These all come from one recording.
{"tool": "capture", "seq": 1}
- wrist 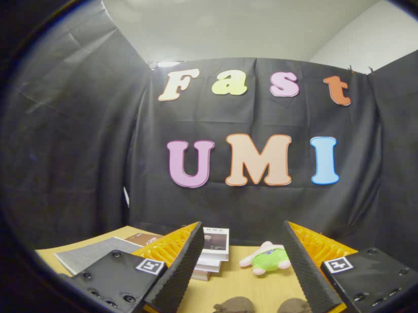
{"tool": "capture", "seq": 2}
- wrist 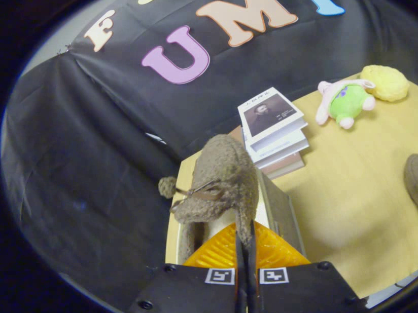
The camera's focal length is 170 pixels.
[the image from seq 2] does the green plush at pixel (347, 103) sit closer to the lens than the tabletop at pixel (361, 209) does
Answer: No
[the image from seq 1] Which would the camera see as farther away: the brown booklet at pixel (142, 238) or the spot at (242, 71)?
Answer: spot at (242, 71)
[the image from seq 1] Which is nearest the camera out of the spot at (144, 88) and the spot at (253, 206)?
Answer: spot at (253, 206)
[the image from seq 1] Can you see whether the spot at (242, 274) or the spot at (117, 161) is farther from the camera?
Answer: spot at (117, 161)
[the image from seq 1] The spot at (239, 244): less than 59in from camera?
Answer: Yes
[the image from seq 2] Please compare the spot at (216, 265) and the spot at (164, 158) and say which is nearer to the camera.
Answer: spot at (216, 265)
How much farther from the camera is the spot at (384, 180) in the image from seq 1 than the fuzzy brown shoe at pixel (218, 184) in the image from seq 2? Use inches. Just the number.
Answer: 17.0
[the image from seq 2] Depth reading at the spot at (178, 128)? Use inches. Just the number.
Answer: 37.9
